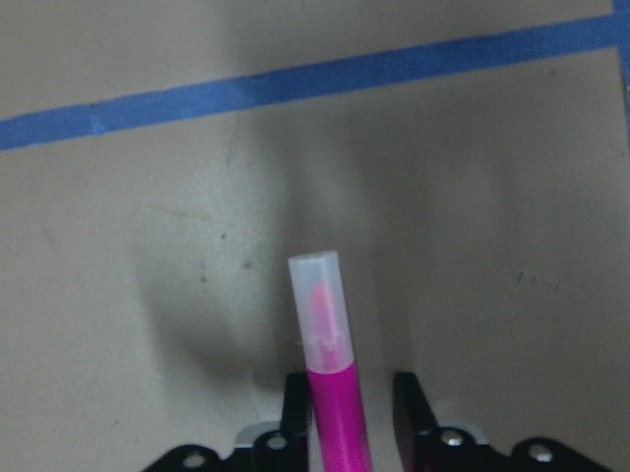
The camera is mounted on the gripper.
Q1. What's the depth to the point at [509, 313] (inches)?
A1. I'd say 6.2 inches.

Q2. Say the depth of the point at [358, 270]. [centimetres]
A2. About 15.3 centimetres.

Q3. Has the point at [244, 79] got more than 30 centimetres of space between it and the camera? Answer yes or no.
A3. No.

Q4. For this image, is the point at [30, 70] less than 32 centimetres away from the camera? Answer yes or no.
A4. Yes.

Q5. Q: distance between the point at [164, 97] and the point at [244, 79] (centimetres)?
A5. I get 2.6 centimetres.

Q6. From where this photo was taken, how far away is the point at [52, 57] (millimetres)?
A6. Roughly 144 millimetres.

